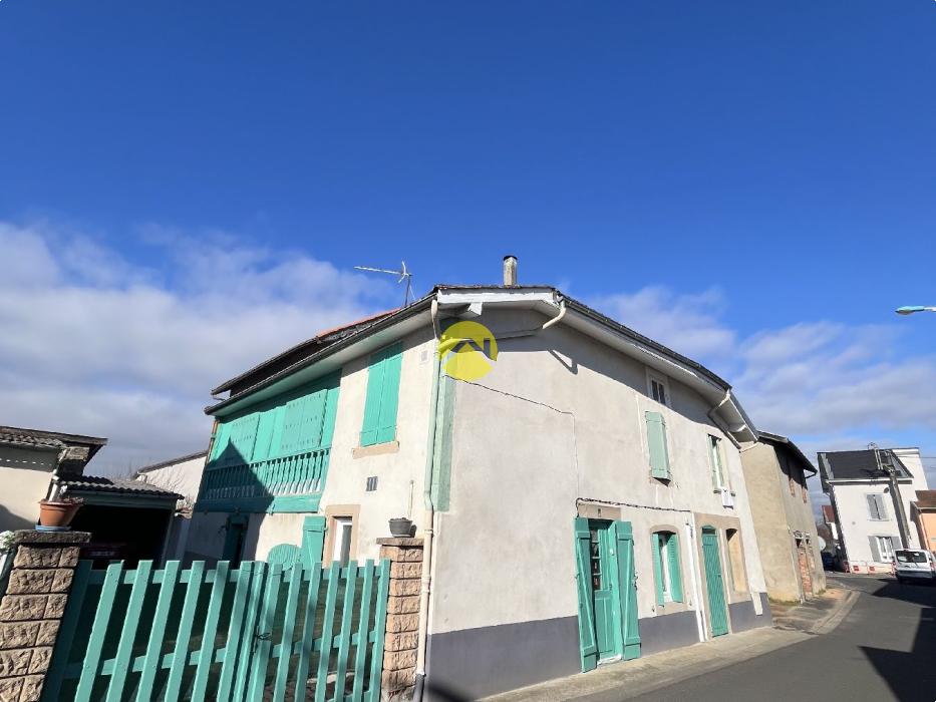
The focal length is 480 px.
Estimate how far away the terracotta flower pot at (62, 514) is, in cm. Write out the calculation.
Endpoints: (39, 505), (80, 505)
Physical size: about 32.2 cm
Apparent size = 80 - 39 = 41 px
Distance = focal length * physical size / apparent size = 480 * 32.2 / 41 = 377.0 cm
